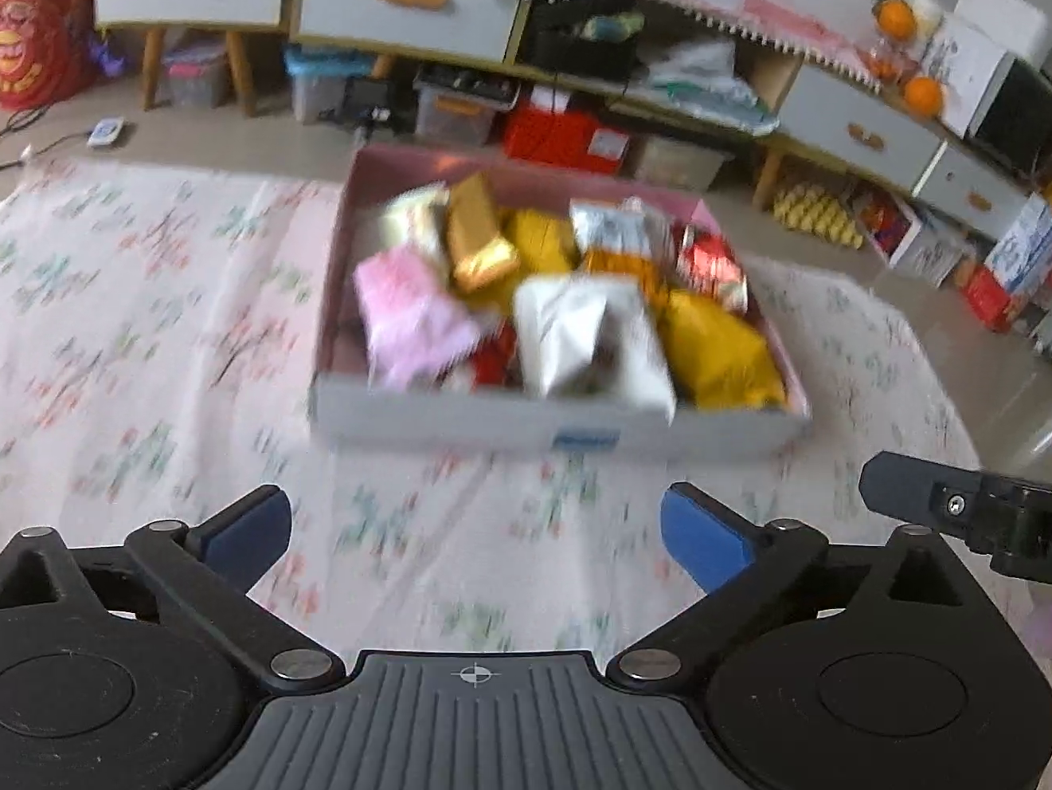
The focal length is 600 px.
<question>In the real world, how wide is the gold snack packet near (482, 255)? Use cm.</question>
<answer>That'd be about 2.9cm.</answer>
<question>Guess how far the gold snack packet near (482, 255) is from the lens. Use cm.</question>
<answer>Somewhere near 30.0cm.</answer>
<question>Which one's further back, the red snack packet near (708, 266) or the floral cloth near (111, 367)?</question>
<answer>My answer is the red snack packet.</answer>
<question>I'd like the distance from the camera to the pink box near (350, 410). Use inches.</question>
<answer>9.6in.</answer>
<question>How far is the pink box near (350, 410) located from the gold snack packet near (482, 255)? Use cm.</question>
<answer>roughly 10.8cm</answer>
